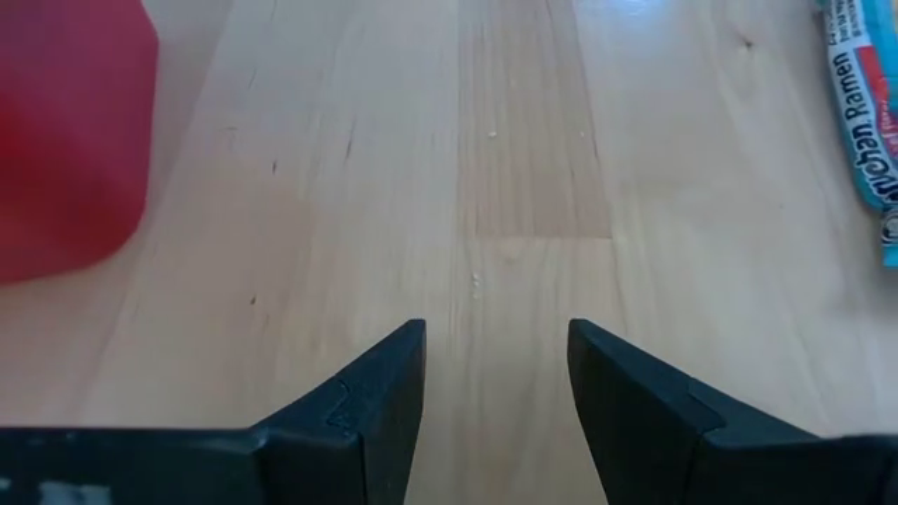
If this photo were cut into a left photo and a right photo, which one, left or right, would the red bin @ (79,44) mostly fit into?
left
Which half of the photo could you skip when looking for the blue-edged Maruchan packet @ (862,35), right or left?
left
